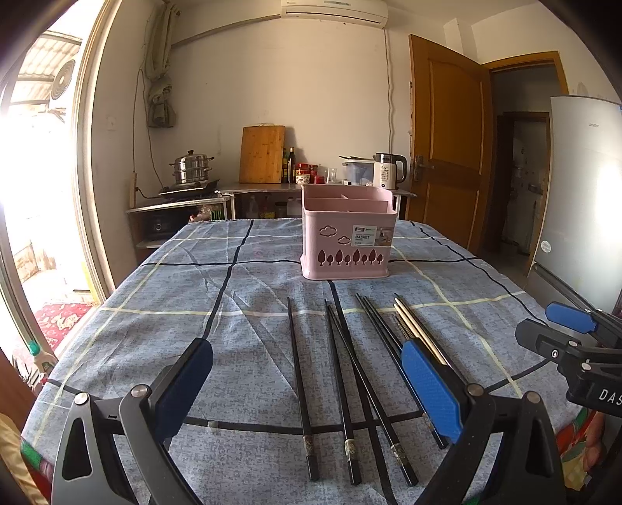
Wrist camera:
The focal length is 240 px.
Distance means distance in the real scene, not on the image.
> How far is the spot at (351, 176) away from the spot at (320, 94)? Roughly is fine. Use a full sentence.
In the real scene, the spot at (351, 176) and the spot at (320, 94) are separated by 69 centimeters, point to point.
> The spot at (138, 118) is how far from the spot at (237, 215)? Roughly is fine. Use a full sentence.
The actual distance between the spot at (237, 215) and the spot at (138, 118) is close to 106 centimeters.
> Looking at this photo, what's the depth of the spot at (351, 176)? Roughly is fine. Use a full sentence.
The photo places the spot at (351, 176) at a depth of 154 centimeters.
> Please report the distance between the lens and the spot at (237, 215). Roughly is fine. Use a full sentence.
Seen from the camera, the spot at (237, 215) lies at a depth of 140 centimeters.
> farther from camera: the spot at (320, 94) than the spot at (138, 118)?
yes
